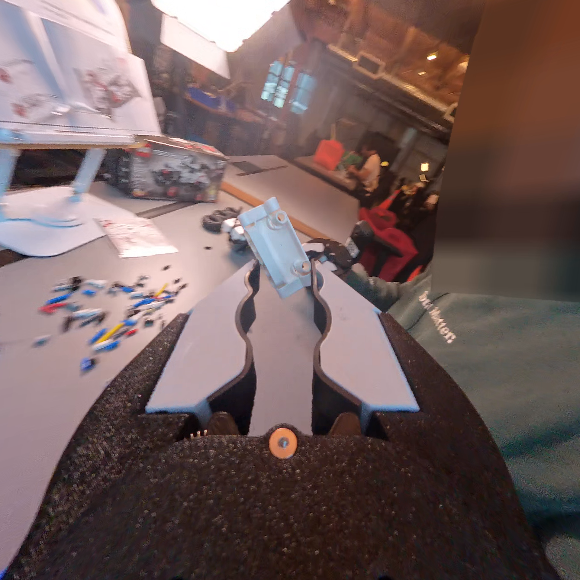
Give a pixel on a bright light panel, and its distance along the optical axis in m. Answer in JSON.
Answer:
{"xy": [219, 22], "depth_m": 0.603}

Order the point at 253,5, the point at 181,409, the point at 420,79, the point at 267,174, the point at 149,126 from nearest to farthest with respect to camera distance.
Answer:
the point at 181,409, the point at 149,126, the point at 253,5, the point at 267,174, the point at 420,79

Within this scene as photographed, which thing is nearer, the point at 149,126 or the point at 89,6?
the point at 89,6

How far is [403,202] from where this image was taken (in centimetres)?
449.6

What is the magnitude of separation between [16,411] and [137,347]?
0.382ft

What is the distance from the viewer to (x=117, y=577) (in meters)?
0.037

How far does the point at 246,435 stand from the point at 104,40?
0.648 meters

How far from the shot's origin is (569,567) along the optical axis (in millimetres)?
177

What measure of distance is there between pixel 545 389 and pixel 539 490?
8.2 centimetres

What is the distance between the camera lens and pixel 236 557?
38mm

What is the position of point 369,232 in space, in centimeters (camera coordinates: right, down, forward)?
(15.7, -11.3, 48.0)

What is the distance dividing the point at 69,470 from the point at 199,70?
35.76 inches

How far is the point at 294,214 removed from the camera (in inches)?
37.02

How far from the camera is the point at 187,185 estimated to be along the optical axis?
27.03 inches

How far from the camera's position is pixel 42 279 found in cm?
34.4

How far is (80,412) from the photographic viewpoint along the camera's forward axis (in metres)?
0.249

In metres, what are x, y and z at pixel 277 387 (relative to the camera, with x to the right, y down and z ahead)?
(-0.019, 0.147, 0.366)

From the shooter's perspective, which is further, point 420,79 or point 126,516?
point 420,79
